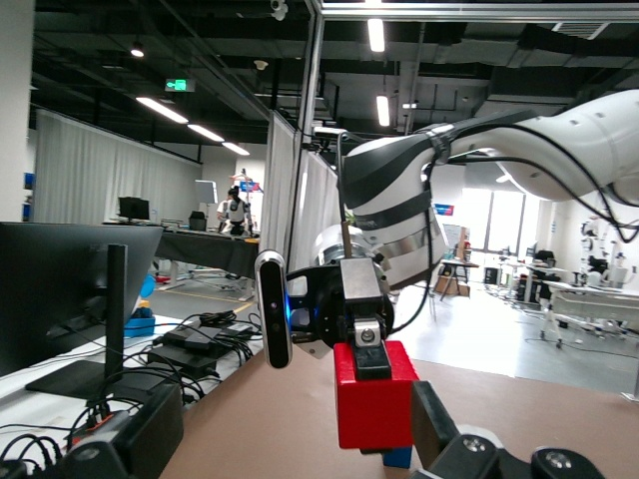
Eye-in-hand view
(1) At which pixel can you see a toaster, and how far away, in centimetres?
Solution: This image doesn't seem to have a toaster in it.
(2) What distance separates the blue cube @ (398, 458) from the surface at (596, 177)? (in centimetres)
Solution: Looks like 59.1 centimeters.
(3) For this image, determine the depth of the surface at (221, 338). (in centimetres)
Solution: It's 124.1 centimeters away.
